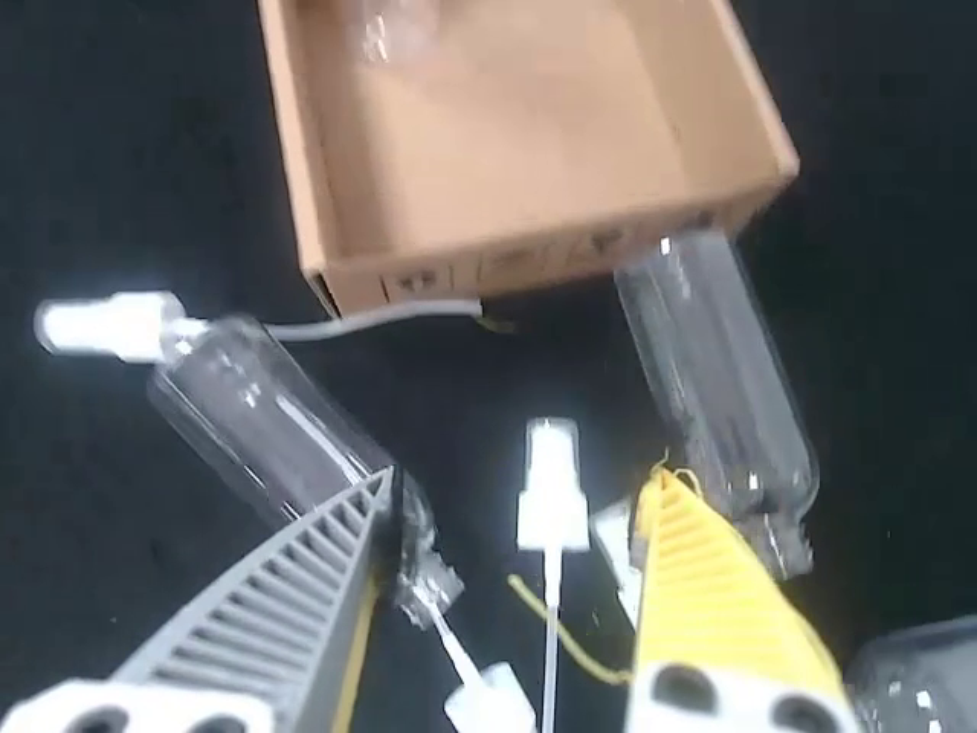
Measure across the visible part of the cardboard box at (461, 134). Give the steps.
Physical size ≈ 16.1 cm
Edge pixels: (284, 160), (768, 91)
Apparent size = √((768 - 284)² + (160 - 91)²) = 489 px
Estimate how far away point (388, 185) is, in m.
0.275
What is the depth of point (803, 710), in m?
0.074
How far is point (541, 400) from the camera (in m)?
0.250
